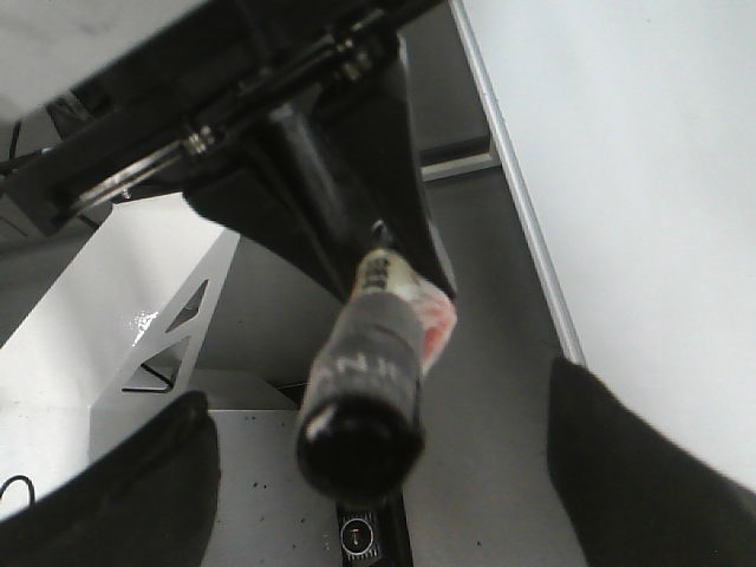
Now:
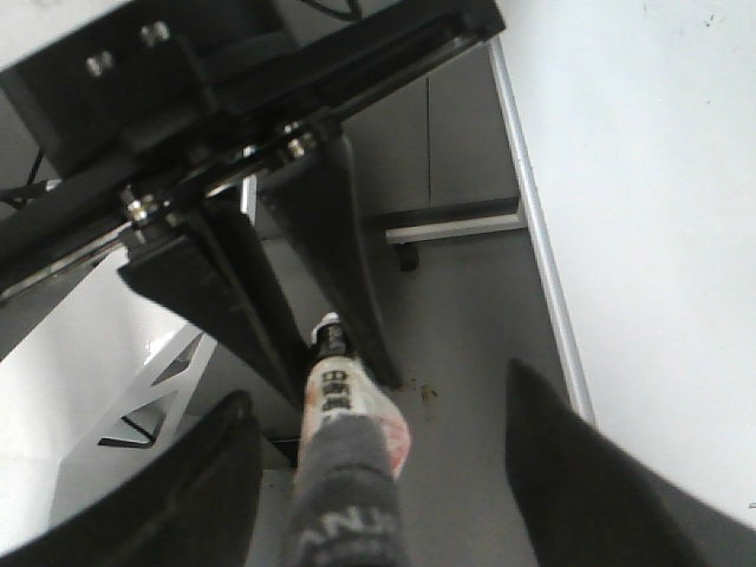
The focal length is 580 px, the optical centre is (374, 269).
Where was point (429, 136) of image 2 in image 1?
hidden
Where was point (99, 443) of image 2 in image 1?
[123, 390]
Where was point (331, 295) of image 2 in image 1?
moved
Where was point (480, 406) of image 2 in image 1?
[468, 339]
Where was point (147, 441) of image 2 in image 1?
[165, 387]
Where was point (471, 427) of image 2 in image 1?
[461, 358]
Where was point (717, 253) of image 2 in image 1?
[663, 158]
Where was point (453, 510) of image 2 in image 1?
[450, 435]
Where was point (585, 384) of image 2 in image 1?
[557, 291]
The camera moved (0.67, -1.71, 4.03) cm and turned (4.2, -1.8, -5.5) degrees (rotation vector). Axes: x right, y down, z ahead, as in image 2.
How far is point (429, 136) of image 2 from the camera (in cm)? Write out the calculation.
Same point in image 1: hidden, so can't triangulate
Depth by eye ≈ 102.0 cm
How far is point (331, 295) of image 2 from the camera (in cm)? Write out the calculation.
Same point in image 1: it moved, so can't triangulate
Depth by eye ≈ 15.7 cm
